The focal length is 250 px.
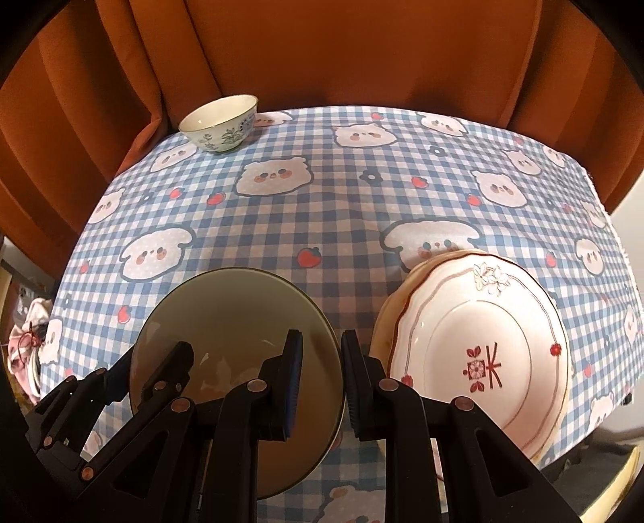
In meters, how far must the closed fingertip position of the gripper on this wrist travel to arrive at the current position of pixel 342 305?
0.085

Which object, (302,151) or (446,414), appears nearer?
(446,414)

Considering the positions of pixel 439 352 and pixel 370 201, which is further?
pixel 370 201

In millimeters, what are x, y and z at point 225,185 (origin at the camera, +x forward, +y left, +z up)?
(293, 124, 118)

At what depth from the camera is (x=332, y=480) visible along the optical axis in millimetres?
143

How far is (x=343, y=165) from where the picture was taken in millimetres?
300

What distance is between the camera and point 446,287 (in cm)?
16.2

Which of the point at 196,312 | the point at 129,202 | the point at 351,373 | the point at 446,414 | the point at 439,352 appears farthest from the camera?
the point at 129,202

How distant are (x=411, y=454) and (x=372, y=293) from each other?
171mm

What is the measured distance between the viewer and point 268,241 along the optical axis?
0.809ft

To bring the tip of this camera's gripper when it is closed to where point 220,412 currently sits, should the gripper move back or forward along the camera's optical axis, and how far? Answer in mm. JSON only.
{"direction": "back", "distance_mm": 66}

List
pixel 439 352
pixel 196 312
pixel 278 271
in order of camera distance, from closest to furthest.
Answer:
1. pixel 196 312
2. pixel 439 352
3. pixel 278 271

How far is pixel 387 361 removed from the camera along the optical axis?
0.140 metres

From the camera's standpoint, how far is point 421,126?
1.176 feet

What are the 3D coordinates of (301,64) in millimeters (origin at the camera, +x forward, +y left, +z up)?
(307, 32, 360)

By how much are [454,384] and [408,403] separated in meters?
0.114

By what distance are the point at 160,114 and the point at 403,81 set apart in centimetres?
45.1

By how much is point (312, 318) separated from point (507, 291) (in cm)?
16.7

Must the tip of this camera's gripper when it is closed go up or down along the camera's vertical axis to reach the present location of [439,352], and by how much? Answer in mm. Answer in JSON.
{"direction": "down", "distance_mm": 19}

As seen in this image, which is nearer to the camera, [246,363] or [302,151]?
[246,363]

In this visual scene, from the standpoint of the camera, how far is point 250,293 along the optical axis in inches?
5.42

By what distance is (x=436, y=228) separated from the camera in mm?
247

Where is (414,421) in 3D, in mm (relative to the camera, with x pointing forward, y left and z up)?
(60, -28, -43)

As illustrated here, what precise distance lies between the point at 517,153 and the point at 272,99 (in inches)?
19.56

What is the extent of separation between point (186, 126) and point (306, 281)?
30.5 cm

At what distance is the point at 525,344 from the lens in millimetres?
153

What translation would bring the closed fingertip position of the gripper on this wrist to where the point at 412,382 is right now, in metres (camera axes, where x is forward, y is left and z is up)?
(0.007, -0.056, -0.030)
